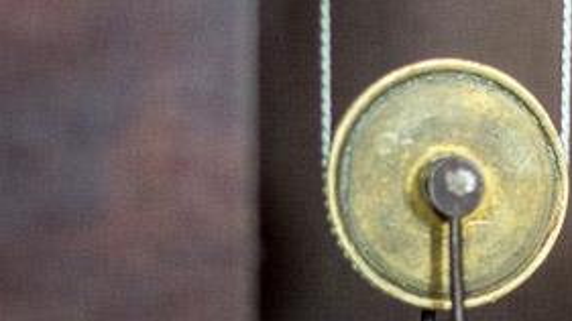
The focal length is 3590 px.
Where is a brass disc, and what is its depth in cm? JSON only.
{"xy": [406, 157], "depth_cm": 74.6}
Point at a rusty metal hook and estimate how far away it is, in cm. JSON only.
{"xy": [452, 210], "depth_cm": 74.0}
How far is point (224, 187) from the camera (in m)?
0.653
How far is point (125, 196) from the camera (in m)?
0.649
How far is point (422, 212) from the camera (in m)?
0.748
